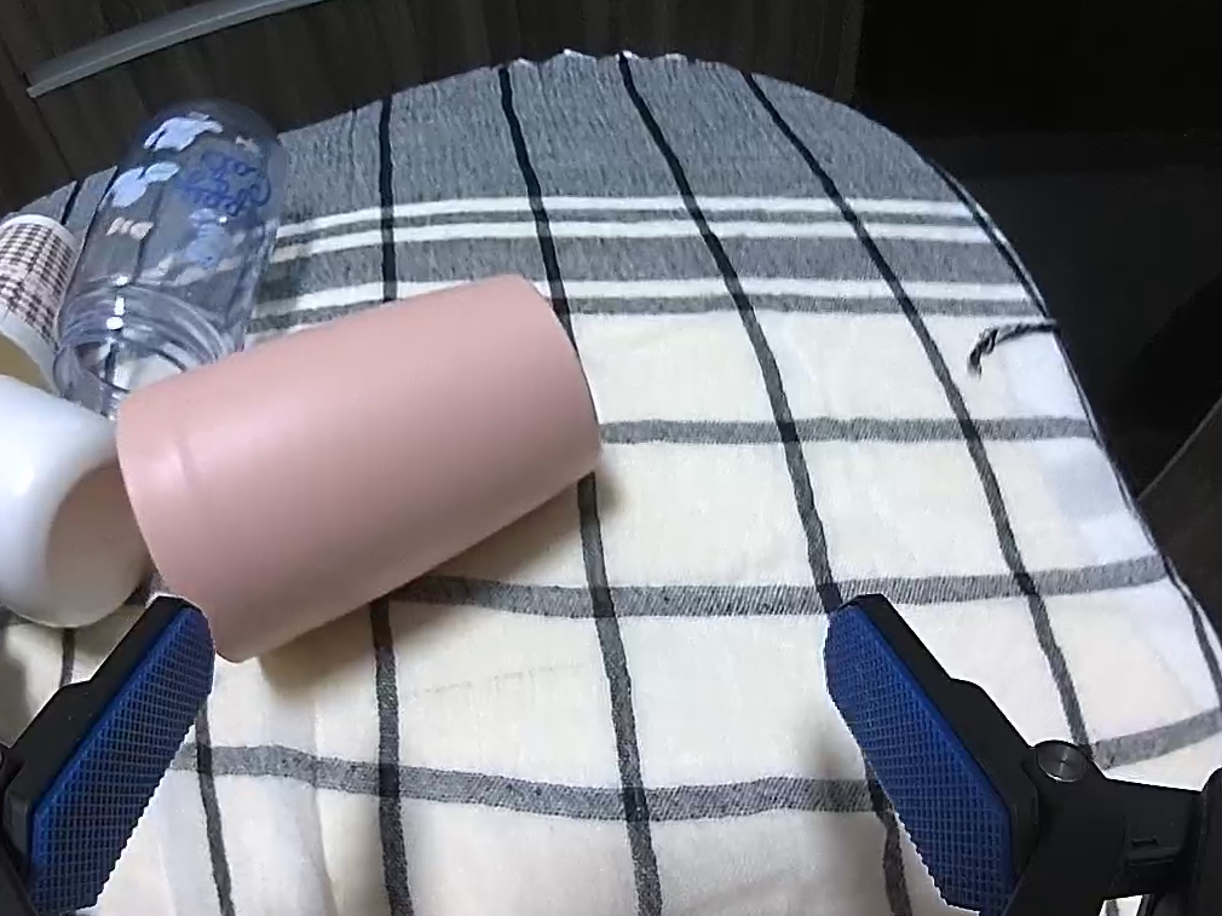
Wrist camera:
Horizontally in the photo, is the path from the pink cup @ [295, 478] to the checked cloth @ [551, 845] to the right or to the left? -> right
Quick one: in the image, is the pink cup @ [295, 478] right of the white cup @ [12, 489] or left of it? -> right
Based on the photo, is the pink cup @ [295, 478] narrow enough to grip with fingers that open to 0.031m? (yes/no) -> no
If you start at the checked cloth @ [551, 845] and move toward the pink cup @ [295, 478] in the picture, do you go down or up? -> up
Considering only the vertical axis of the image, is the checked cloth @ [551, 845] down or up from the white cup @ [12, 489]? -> down
